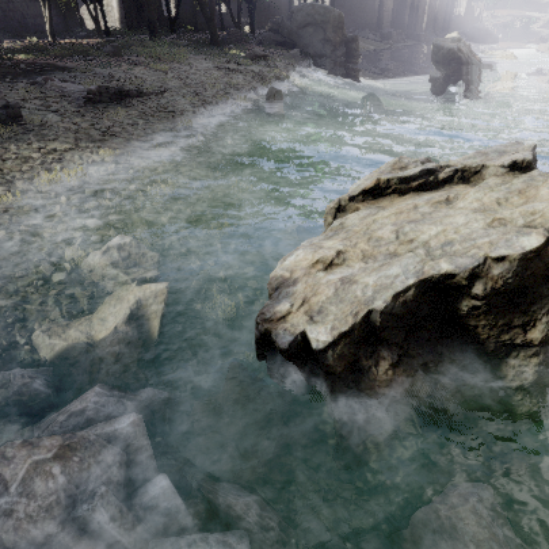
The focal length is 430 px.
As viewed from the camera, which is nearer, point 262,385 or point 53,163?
point 262,385

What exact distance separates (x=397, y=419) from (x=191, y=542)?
1.97m

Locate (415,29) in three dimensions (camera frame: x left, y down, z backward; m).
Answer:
(-20.92, -36.34, -62.33)

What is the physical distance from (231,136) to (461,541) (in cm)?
1008

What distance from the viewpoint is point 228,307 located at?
224 inches

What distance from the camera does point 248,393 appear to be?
4397 millimetres

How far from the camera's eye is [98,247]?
247 inches

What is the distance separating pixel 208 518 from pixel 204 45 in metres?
24.7

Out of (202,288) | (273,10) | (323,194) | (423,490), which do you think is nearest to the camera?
(423,490)

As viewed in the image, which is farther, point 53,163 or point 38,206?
point 53,163

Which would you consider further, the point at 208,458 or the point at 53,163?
the point at 53,163

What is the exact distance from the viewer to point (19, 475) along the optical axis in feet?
9.64

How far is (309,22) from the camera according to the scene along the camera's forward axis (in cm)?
3009

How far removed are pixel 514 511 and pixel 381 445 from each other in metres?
1.27

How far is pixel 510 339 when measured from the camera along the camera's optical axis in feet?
11.8

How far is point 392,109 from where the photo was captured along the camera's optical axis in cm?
1847

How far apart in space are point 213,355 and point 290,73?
1892 cm

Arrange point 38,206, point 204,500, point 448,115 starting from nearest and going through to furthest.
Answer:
1. point 204,500
2. point 38,206
3. point 448,115

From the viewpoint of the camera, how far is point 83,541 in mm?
2895

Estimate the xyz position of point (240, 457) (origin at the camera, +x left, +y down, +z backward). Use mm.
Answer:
(303, 1677, -4057)

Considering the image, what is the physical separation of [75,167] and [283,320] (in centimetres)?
564

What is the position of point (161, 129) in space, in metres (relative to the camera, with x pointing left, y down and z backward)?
(2.65, -3.46, -10.33)

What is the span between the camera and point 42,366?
4538 millimetres
